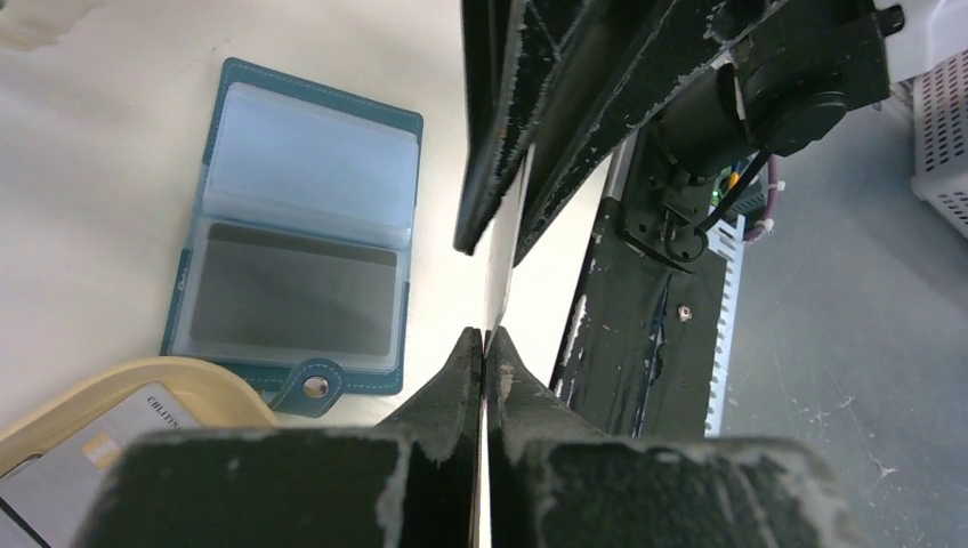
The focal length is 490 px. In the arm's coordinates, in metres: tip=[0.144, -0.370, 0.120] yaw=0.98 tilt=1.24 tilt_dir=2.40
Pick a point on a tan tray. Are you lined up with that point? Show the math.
Tan tray: at (216, 396)
Where the gripper would land if lowered vertically: (399, 377)
Offset right in the picture ≈ -0.076 m
Offset up in the picture ≈ -0.014 m
Picture right, in the arm's axes = (cos(yaw), sin(yaw)) = (cos(0.98), sin(0.98)) = (0.557, 0.830)
Picture up, in the arm's axes = (-sin(yaw), cos(yaw)) = (-0.830, 0.557)
Move = offset right × picture right + offset up × picture up = -0.076 × (0.557, 0.830) + (-0.014) × (-0.830, 0.557) = (-0.031, -0.071) m
Target = tip + move = (0.144, -0.370) + (-0.031, -0.071) = (0.113, -0.441) m
Distance to move = √((-0.031)² + (-0.071)²) = 0.077 m
Lined up (within 0.02 m)? 0.077 ≥ 0.02, so no
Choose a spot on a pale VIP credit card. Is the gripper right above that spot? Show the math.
Pale VIP credit card: at (48, 491)
Where the gripper would land if lowered vertically: (399, 377)
Offset right in the picture ≈ -0.122 m
Offset up in the picture ≈ -0.046 m
Picture right, in the arm's axes = (cos(yaw), sin(yaw)) = (cos(0.98), sin(0.98)) = (0.557, 0.830)
Picture up, in the arm's axes = (-sin(yaw), cos(yaw)) = (-0.830, 0.557)
Move = offset right × picture right + offset up × picture up = -0.122 × (0.557, 0.830) + (-0.046) × (-0.830, 0.557) = (-0.030, -0.127) m
Target = tip + move = (0.144, -0.370) + (-0.030, -0.127) = (0.114, -0.497) m
Distance to move = √((-0.030)² + (-0.127)²) = 0.130 m
Lined up (within 0.02 m)? 0.130 ≥ 0.02, so no
